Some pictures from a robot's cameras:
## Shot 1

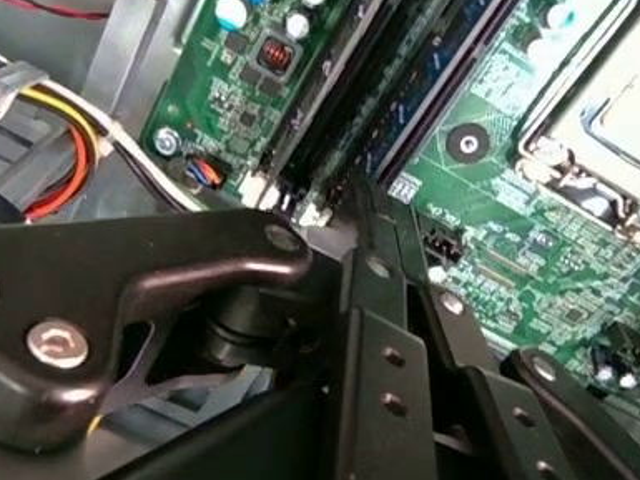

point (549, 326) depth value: 21 centimeters.
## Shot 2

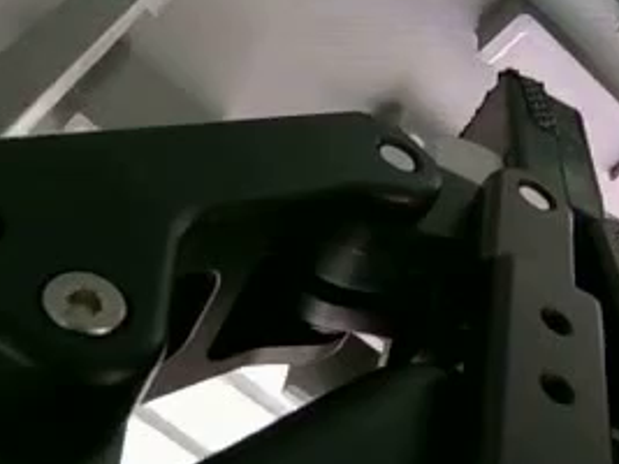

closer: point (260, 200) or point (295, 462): Point (295, 462).
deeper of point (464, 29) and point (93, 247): Point (464, 29).
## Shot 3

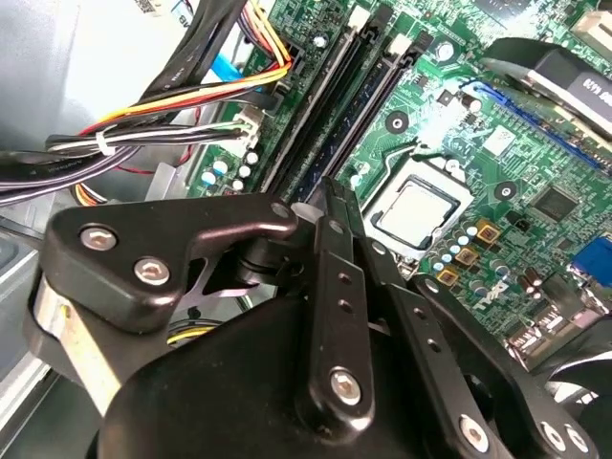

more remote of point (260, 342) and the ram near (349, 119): The ram near (349, 119).
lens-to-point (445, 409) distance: 7 centimeters.
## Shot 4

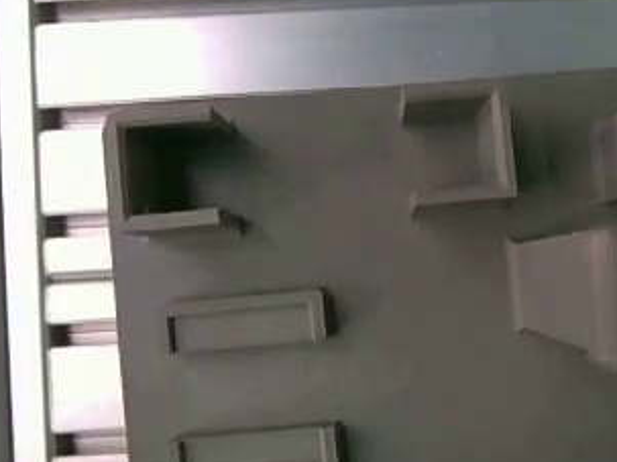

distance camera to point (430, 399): 28 centimeters.
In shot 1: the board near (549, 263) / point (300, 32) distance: 10 centimeters.
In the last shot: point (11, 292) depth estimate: 30 centimeters.
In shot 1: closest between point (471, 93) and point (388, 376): Point (388, 376).
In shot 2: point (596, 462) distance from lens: 8 centimeters.
